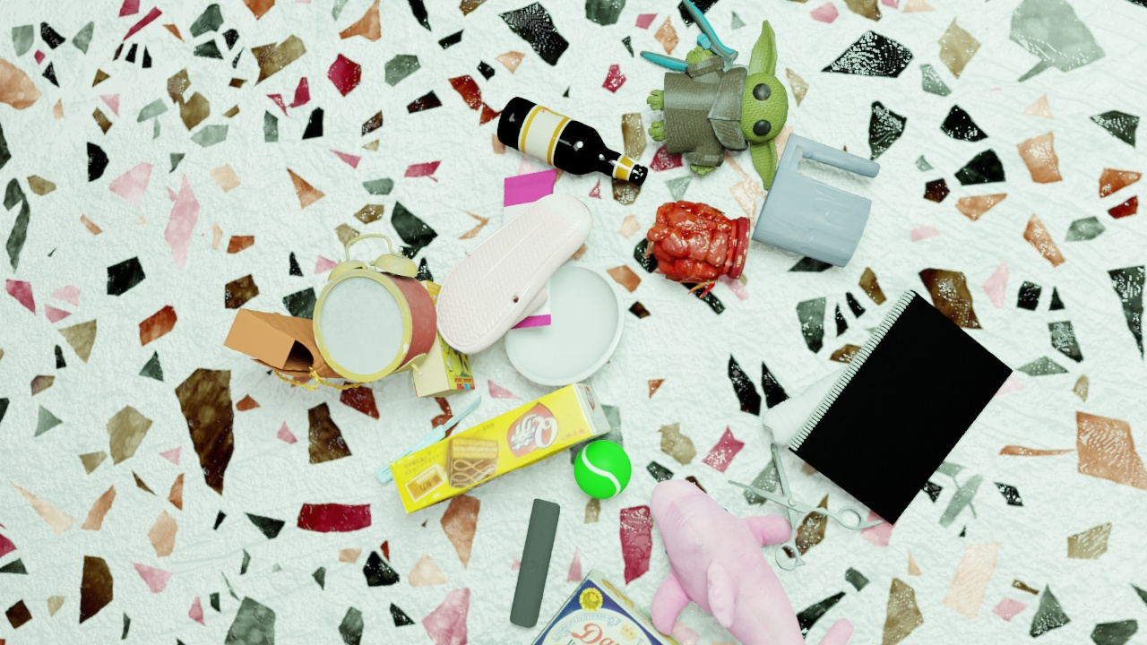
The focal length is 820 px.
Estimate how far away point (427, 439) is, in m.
0.99
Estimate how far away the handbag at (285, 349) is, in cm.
94.8
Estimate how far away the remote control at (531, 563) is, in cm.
95.5
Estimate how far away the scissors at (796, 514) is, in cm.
87.7
